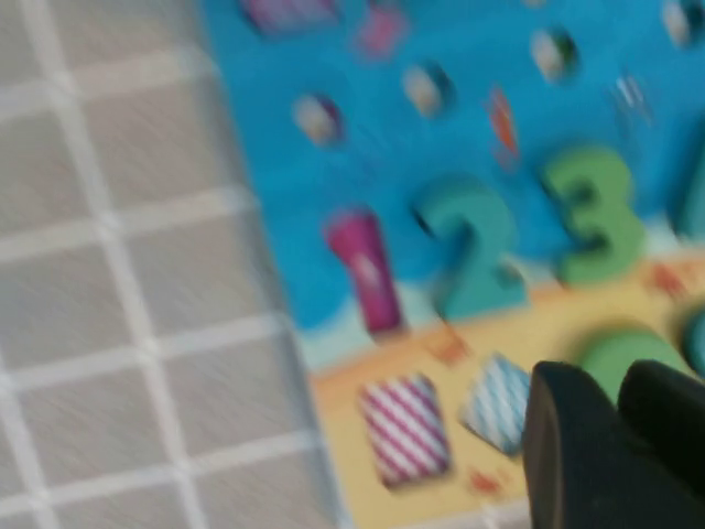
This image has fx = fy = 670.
Check whether the distance from the camera to the surface at (x=453, y=154) is below 4 inches. -> No.
Which is nearest the camera out of the surface at (x=654, y=475) and the surface at (x=403, y=23)? -> The surface at (x=654, y=475).
distance from camera to the surface at (x=294, y=65)? Give it in inches. A rough figure will do. -> 8 inches.
Quick one: depth of the surface at (x=42, y=105)? Give it in inches. A rough figure will do. -> 8 inches.
Tell me how far into the scene the surface at (x=72, y=172) sits, measured from the camera. Give it in inches. A rough figure will do. -> 8 inches.
The surface at (x=117, y=301) is how far from the camera? Give it in inches. A rough figure will do. -> 8 inches.
